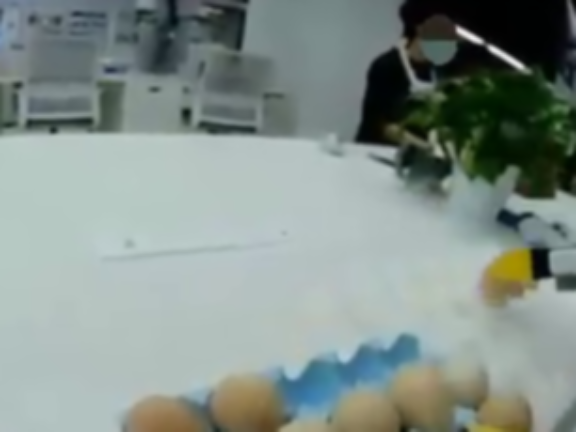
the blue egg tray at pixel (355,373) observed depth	0.29 metres
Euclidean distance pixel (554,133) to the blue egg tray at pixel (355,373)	0.70 metres
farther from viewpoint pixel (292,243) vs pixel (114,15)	pixel (114,15)
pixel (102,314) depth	0.32 metres
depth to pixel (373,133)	1.57 metres
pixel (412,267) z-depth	0.54 metres
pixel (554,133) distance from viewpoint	0.73 metres
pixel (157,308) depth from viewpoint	0.35 metres
